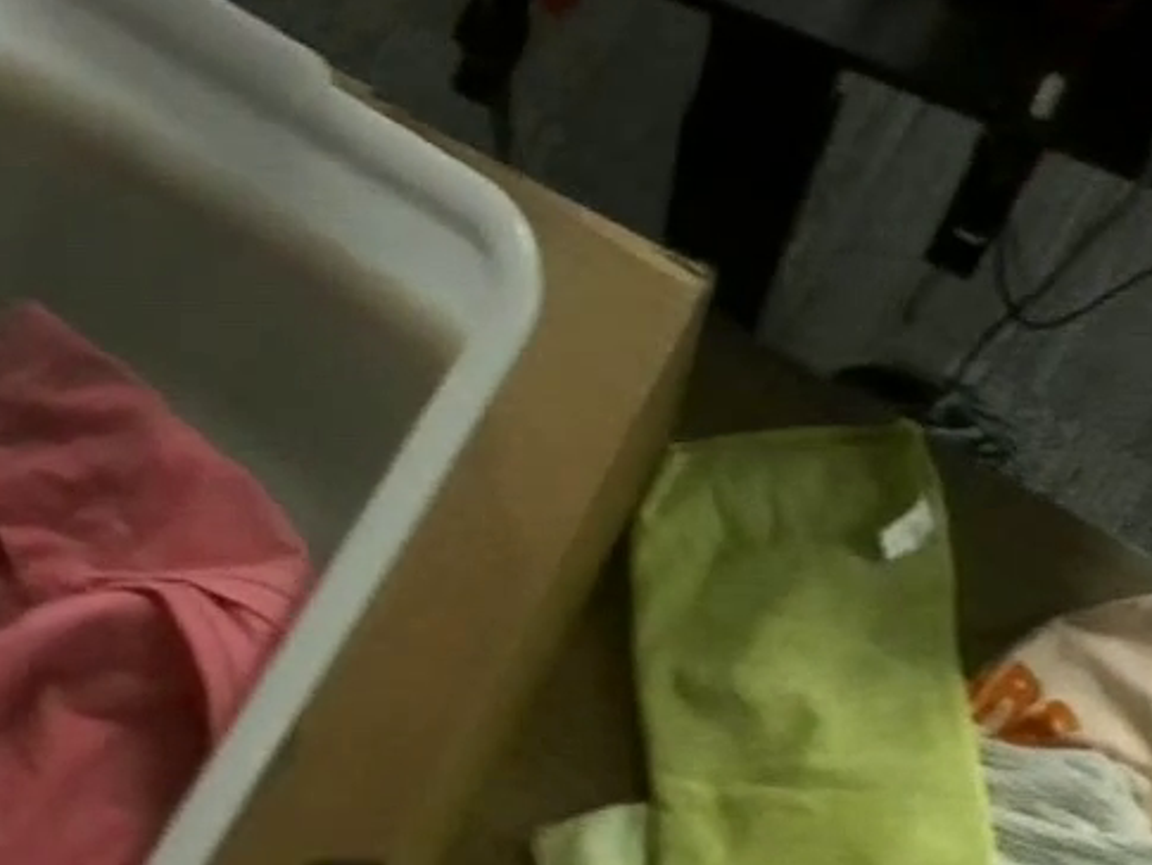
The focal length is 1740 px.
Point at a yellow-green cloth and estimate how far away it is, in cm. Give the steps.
Pixel: (801, 683)
Opposite edges: (653, 807), (980, 780)
Span in the image = sqrt((980 - 653)**2 + (807 - 780)**2) = 328 px
Actual span ~ 15.5 cm
Depth = focal length * actual span / span in the image = 1740 * 15.5 / 328 = 82.2 cm
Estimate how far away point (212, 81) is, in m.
0.551
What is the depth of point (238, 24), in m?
0.535
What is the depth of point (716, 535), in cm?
87.9
